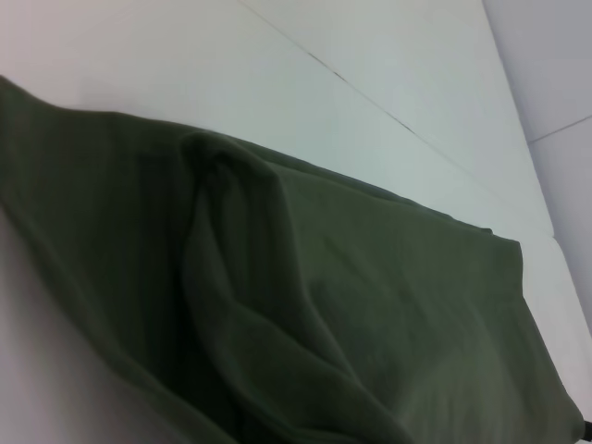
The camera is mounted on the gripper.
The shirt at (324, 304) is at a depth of 323 millimetres.
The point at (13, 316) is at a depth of 192 millimetres.
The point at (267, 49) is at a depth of 388 millimetres.
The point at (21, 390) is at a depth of 185 millimetres.
